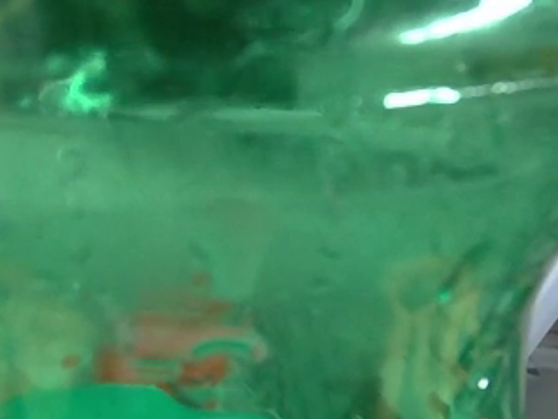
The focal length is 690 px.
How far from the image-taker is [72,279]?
0.193 ft

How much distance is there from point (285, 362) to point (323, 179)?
0.054 feet

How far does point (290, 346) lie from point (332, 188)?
0.047 feet

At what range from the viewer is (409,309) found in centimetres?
6.3

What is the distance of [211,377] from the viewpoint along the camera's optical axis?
60 mm

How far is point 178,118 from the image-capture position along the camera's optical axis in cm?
5.7

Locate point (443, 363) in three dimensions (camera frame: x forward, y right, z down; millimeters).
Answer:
(66, 15, 15)

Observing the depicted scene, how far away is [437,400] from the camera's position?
66 mm

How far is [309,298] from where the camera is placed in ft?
0.20

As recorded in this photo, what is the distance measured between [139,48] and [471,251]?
0.03 m

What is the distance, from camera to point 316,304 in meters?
0.06

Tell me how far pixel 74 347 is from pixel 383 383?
0.03 meters

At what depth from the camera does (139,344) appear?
0.196 ft

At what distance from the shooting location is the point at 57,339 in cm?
6.0

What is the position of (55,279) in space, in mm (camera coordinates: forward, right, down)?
(59, -20, 6)

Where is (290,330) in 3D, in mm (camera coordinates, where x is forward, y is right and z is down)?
(61, 1, 11)
